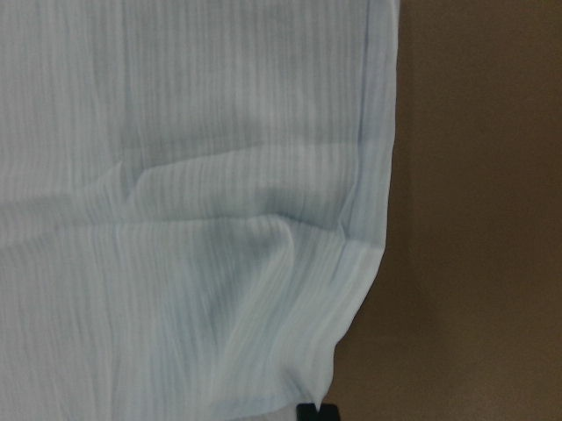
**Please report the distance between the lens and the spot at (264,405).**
roughly 19.5 centimeters

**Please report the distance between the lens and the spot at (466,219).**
roughly 18.6 centimeters

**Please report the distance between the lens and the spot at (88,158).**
roughly 20.8 centimeters

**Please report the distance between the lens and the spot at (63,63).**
roughly 20.7 centimeters

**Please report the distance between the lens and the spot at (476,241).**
roughly 18.6 centimeters

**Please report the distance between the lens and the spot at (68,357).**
roughly 21.9 centimeters

